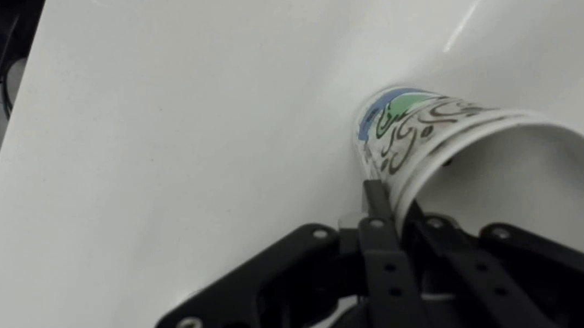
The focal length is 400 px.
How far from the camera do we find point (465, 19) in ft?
0.779

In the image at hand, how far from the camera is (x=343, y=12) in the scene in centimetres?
23.2

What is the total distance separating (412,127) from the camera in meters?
0.171

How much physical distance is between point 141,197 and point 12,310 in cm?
13.6

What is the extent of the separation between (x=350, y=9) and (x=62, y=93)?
0.577ft

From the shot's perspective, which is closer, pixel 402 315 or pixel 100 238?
pixel 402 315

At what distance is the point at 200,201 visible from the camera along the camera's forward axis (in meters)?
0.278

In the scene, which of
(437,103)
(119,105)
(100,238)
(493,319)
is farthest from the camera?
(100,238)

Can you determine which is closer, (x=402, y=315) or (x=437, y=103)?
(x=402, y=315)

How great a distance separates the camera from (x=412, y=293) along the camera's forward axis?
8.8 cm

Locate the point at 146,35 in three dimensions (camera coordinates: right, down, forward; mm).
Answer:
(-83, -73, 231)

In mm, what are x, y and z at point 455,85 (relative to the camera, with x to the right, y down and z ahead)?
(107, -51, 255)

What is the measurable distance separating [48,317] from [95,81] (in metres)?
0.188

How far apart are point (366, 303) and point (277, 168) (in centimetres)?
18.5

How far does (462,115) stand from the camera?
0.504 ft

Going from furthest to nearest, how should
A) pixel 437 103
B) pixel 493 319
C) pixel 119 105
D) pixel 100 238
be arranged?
pixel 100 238
pixel 119 105
pixel 437 103
pixel 493 319

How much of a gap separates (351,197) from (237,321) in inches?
8.00

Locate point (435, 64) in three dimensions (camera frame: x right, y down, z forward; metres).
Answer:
(0.091, -0.063, 0.248)

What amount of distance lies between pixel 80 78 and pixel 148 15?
0.184ft

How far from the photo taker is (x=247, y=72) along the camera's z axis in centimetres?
24.3

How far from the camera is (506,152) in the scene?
0.651 ft

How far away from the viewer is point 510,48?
0.246 metres

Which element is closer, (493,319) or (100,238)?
(493,319)
